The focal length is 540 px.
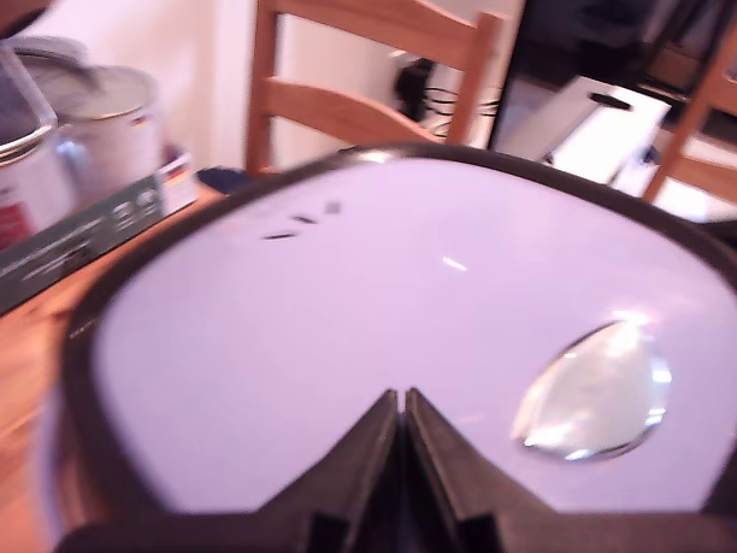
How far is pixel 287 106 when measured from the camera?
781 mm

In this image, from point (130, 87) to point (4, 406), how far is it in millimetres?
278

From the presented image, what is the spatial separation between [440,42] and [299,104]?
0.733 ft

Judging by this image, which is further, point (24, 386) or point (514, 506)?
point (24, 386)

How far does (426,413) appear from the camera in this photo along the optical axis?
11.5 centimetres

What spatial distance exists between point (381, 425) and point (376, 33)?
664 millimetres

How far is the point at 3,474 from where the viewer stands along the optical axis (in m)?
0.338

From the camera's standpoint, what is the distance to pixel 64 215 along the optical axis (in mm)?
441

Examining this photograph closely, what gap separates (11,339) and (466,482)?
431 mm

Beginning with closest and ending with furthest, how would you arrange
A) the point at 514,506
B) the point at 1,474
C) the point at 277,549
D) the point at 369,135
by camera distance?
the point at 277,549, the point at 514,506, the point at 1,474, the point at 369,135

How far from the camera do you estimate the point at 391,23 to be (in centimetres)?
67.0

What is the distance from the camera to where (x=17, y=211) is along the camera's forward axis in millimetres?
407

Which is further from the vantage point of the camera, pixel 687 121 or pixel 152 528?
pixel 687 121

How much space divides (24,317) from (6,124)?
14.5 cm

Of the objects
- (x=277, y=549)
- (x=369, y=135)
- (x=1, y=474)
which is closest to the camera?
(x=277, y=549)

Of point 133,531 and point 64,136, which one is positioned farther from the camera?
point 64,136

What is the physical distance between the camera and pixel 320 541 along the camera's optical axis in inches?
2.37

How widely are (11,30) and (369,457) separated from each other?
16.32 inches

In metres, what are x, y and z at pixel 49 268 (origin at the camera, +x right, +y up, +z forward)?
(-0.257, 0.007, 0.448)

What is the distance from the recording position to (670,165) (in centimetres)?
90.7

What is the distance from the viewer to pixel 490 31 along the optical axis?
0.614 m

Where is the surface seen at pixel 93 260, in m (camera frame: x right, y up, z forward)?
(-0.239, 0.014, 0.481)

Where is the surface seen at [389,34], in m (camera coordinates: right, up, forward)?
(0.026, 0.299, 0.677)
